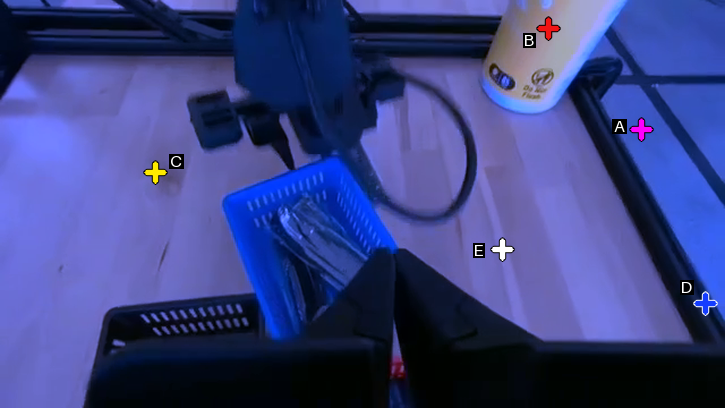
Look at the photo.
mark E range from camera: 36.4 cm
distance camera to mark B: 37.3 cm
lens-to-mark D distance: 32.9 cm
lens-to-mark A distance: 163.9 cm
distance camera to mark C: 38.9 cm
